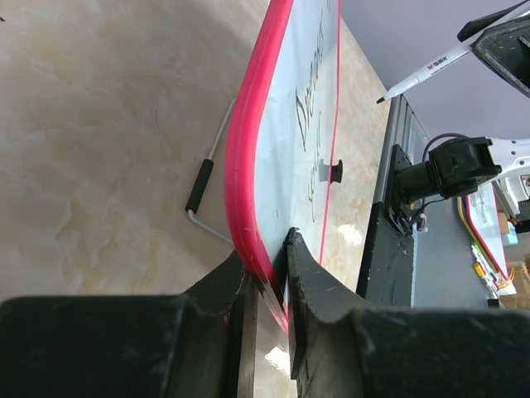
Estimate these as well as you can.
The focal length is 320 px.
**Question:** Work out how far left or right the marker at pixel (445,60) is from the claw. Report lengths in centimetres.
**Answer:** right by 13.6

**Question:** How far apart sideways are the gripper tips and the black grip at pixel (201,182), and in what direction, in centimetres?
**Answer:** left by 6.0

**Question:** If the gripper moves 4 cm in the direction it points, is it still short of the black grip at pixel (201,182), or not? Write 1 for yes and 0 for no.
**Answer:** 1

